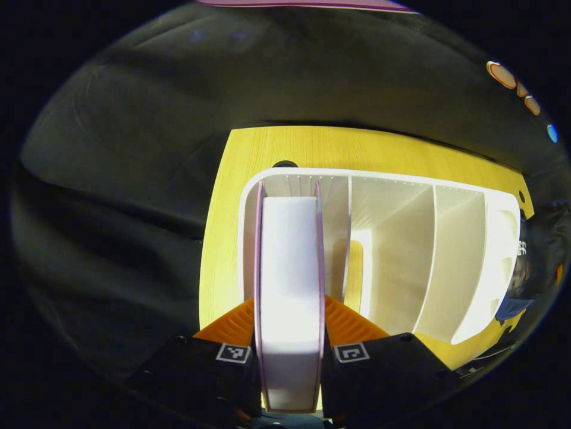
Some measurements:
The point at column 216, row 190 closer than the book @ column 289, row 285? True or false?
false
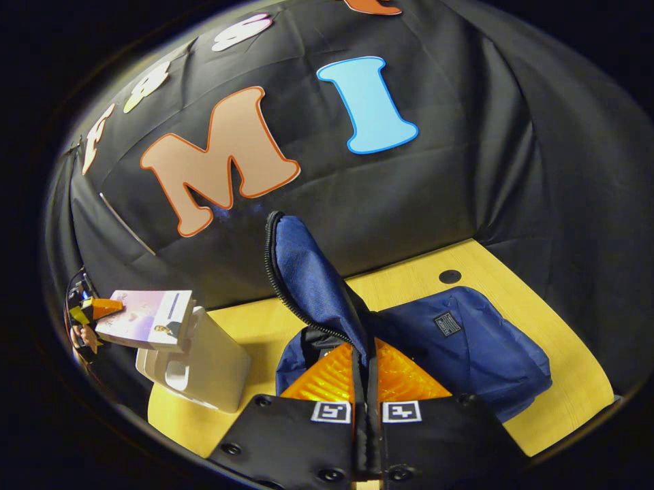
The point at column 368, row 262 closer than the point at column 308, row 388? True or false?
false
